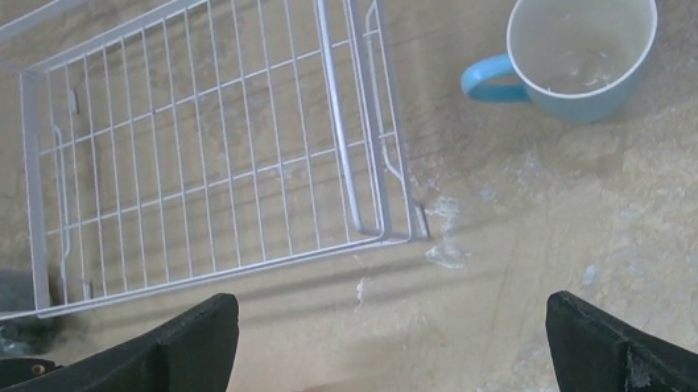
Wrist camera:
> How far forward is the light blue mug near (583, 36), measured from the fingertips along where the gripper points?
271 millimeters ahead.
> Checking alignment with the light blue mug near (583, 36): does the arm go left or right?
Right.
